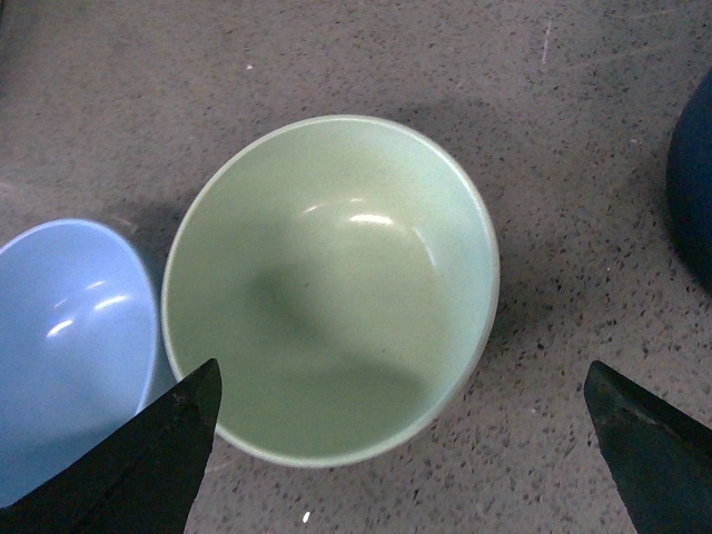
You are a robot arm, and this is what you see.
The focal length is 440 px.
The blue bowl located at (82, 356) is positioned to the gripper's left.
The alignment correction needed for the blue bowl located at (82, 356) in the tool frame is 164mm left and 97mm down.
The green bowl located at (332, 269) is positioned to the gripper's left.
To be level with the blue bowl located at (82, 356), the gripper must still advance 116mm.
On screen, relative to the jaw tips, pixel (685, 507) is lower.
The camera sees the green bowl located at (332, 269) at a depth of 221mm.
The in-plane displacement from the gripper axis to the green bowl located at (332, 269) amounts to 20mm left and 40mm down.
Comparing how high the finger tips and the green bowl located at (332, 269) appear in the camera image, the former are lower.
